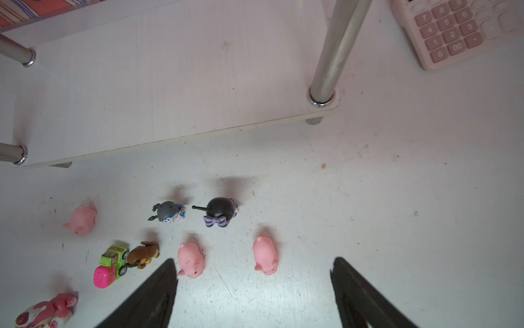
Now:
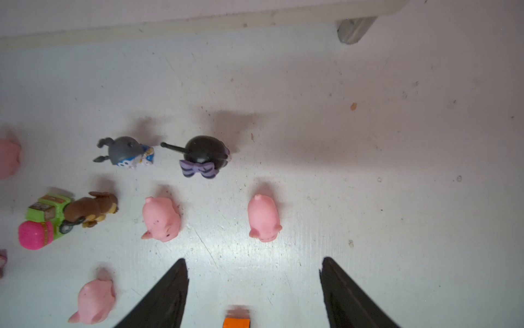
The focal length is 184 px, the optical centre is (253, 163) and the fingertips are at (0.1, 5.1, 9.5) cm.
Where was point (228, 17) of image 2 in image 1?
[230, 129]
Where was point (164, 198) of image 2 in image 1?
[192, 243]
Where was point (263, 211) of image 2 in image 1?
[263, 248]
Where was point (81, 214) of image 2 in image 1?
[137, 258]
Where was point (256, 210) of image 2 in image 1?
[258, 248]
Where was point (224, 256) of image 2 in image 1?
[238, 289]
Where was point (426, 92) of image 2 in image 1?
[375, 151]
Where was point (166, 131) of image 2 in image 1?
[193, 193]
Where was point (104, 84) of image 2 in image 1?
[153, 165]
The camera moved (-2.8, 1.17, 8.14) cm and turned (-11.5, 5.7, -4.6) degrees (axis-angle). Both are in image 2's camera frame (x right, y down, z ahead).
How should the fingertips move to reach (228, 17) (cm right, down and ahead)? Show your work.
In image 1: (230, 129)
Lens distortion: small, but non-square pixels can throw off triangulation
Estimated depth ≈ 14.1 cm
Right of the camera ≈ -1.8 cm
Down from the camera ≈ -10.4 cm
Offset = (right, down, depth) − fingertips = (-1.8, -10.4, 14.1) − (0.1, 5.1, 9.5) = (-1.9, -15.5, 4.6) cm
Would the fingertips close on that exact spot? no
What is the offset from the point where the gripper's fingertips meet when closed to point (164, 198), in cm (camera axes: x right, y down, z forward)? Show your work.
In image 1: (192, 243)
Lens distortion: small
With the camera's turn undone = (192, 243) rotated by (11.5, -5.7, 4.6) degrees = (171, 199)
Shift in x = 171 − 164 = 7 px, too small to triangulate
Estimated depth ≈ 20.4 cm
Right of the camera ≈ -9.8 cm
Down from the camera ≈ 3.6 cm
Offset = (right, down, depth) − fingertips = (-9.8, 3.6, 20.4) − (0.1, 5.1, 9.5) = (-9.9, -1.5, 10.9) cm
Would the fingertips close on that exact spot? no
